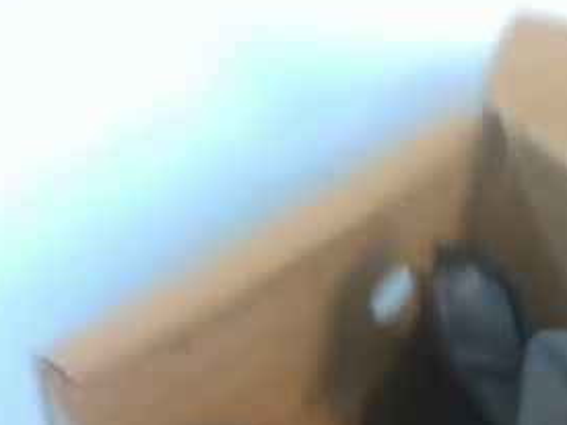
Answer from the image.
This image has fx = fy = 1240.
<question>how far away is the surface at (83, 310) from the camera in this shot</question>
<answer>Maybe 608mm.</answer>
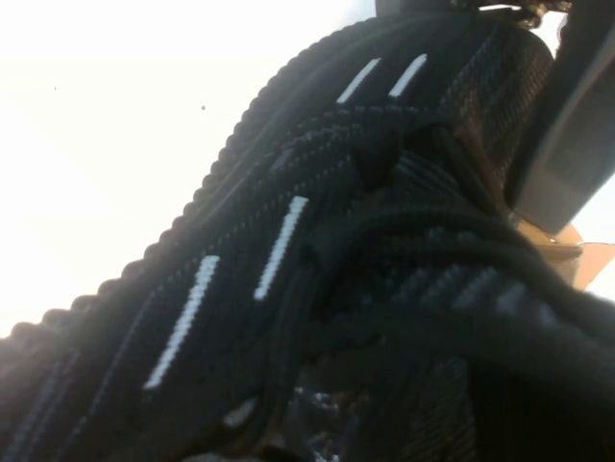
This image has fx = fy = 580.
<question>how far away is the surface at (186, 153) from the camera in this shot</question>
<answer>Maybe 376mm.</answer>
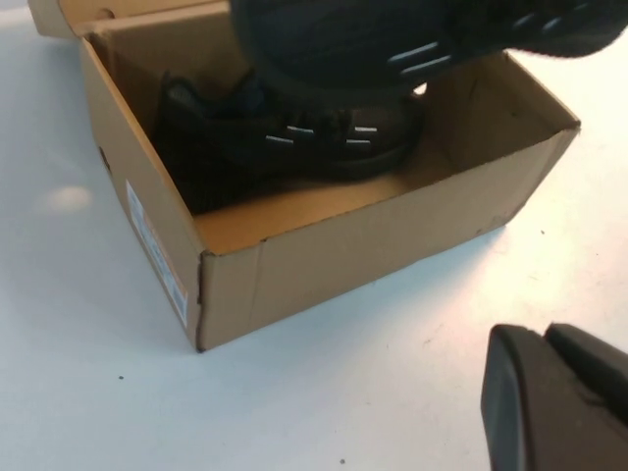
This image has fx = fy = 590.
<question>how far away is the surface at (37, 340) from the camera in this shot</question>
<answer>Maybe 424mm.</answer>
